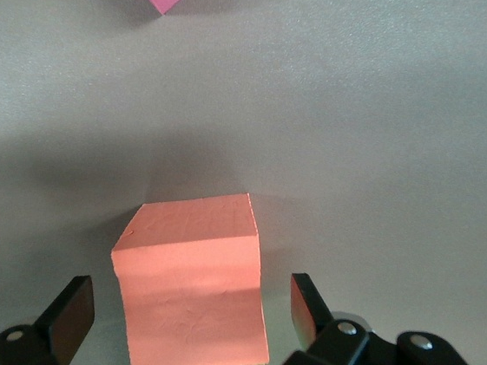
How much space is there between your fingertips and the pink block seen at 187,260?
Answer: 39 millimeters
